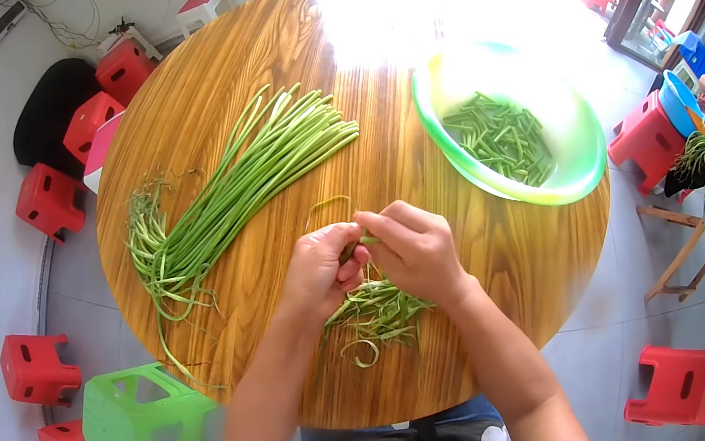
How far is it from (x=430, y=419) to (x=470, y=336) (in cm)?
28.6

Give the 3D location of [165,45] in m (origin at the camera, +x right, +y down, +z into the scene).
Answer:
(-1.468, -1.452, 1.752)

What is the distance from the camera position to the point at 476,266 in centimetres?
36.0

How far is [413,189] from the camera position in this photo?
16.02 inches

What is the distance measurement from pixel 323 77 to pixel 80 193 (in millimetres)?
1425

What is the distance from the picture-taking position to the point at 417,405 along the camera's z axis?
302 millimetres

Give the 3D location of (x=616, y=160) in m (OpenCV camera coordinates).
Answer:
(1.506, -0.385, 1.184)

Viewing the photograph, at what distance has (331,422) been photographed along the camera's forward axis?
30.4 centimetres

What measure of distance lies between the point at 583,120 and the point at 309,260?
44.4 centimetres

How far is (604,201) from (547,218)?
0.149 meters

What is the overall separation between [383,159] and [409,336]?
0.246 metres

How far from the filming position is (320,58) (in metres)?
0.528

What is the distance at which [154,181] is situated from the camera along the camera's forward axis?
0.463 meters

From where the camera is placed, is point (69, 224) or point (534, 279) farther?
point (69, 224)

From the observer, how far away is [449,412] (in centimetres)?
44.1

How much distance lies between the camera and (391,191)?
408 mm

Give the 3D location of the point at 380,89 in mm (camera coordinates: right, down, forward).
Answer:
(49, -226, 481)

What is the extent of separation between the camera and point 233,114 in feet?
1.627

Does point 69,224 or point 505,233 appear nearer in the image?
point 505,233

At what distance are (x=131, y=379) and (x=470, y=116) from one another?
129.2 centimetres
